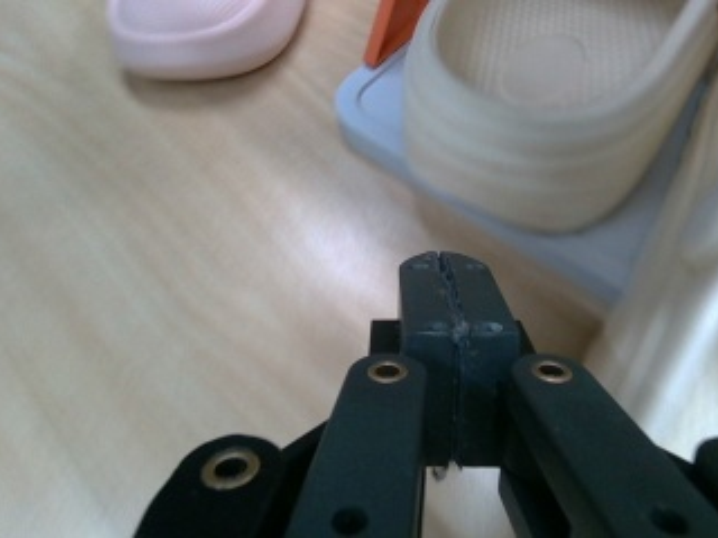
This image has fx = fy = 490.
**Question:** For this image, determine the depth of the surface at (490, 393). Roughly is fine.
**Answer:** 3 inches.

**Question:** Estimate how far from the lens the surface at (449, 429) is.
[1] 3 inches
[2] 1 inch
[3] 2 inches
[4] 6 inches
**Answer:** 1

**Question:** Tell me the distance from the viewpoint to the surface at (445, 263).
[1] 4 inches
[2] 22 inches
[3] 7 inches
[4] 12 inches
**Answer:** 1

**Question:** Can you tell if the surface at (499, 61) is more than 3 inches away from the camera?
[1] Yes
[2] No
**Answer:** 1

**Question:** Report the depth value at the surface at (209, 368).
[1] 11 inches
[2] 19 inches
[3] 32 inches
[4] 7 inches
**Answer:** 4

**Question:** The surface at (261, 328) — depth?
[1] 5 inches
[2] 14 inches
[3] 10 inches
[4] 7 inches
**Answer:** 4

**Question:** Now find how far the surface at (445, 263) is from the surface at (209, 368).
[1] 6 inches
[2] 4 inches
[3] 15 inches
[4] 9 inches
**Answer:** 2

